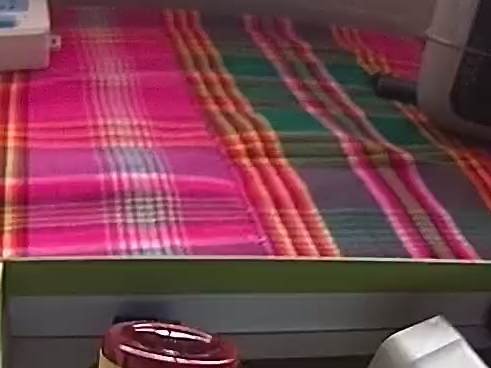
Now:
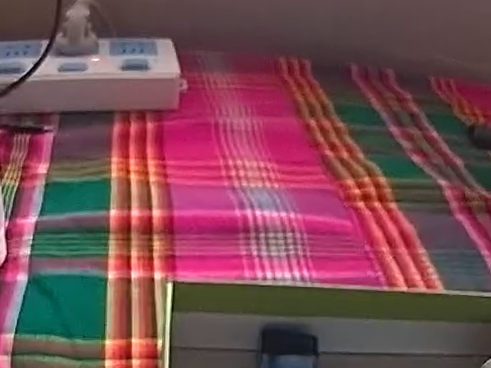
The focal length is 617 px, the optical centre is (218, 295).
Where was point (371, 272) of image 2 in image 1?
[254, 238]
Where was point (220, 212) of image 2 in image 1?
[83, 177]
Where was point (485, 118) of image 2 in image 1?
[390, 67]
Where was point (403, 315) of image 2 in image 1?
[290, 287]
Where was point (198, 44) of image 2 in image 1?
[81, 0]
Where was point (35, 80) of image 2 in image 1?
out of view
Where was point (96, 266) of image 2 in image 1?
out of view
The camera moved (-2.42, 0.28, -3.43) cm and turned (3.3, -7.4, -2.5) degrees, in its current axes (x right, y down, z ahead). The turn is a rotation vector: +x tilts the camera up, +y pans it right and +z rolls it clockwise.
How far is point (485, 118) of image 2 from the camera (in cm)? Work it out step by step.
Same point in image 1: (390, 67)
Lens distortion: too large to triangulate
Depth by eye ≈ 46.4 cm
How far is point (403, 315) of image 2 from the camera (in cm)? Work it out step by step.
Same point in image 1: (290, 287)
Lens distortion: too large to triangulate
Depth by eye ≈ 23.2 cm
